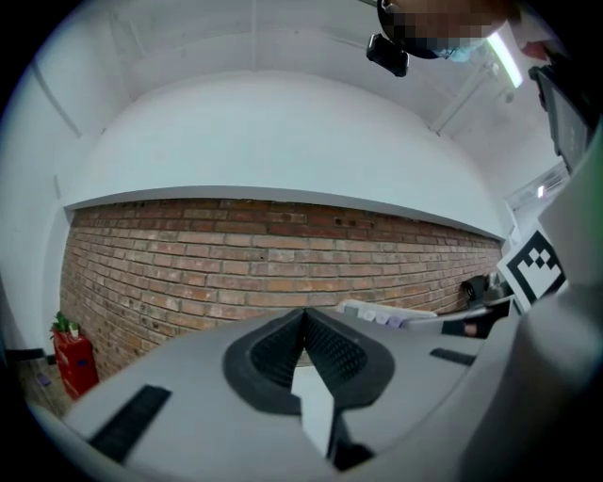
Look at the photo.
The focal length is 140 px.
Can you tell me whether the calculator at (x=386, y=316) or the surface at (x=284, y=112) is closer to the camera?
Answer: the calculator at (x=386, y=316)
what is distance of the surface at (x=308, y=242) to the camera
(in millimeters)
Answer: 603 millimeters
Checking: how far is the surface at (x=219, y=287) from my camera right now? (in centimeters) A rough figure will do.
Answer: 49 centimeters
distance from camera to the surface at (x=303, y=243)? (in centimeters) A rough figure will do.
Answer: 60 centimeters
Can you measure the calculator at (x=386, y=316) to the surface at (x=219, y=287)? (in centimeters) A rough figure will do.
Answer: 55 centimeters
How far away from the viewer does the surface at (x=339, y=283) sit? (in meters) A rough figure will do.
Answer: 0.57 meters
